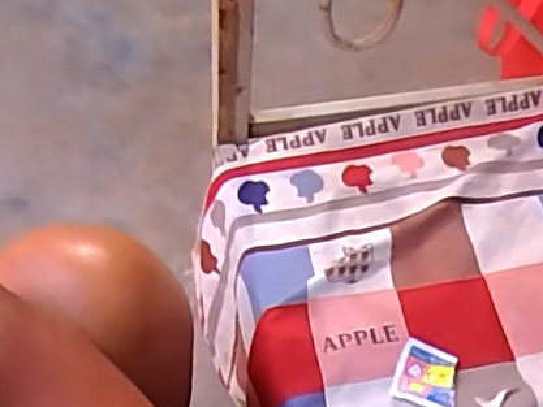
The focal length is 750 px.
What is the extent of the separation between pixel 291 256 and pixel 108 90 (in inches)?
26.64

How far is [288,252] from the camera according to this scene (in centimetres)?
61.9

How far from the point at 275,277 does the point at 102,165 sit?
594 millimetres

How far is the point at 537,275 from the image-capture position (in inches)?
24.26

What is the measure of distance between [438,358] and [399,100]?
280 mm

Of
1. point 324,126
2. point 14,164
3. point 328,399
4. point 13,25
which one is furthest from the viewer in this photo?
point 13,25

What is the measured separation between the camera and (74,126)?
1155 millimetres

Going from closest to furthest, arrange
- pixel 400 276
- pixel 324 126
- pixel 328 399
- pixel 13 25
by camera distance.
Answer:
pixel 328 399 < pixel 400 276 < pixel 324 126 < pixel 13 25

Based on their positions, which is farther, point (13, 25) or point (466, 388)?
point (13, 25)

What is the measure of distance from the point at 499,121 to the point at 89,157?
0.636m

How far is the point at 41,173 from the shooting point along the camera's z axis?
3.693 feet

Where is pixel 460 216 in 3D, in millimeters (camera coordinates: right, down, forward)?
(158, 11, 642)

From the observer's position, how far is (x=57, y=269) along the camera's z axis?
42.9 cm

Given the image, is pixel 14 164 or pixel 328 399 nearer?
pixel 328 399

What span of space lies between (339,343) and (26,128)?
774mm

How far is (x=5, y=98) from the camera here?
118.3cm

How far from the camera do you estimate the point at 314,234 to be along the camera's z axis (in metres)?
0.633

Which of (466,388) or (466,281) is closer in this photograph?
(466,388)

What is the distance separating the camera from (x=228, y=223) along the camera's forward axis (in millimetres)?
653

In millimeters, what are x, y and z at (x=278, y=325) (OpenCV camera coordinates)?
(5, 92, 566)

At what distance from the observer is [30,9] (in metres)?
1.285

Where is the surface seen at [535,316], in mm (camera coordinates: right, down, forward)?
(203, 88, 593)

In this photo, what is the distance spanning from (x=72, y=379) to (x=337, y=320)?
0.272 meters
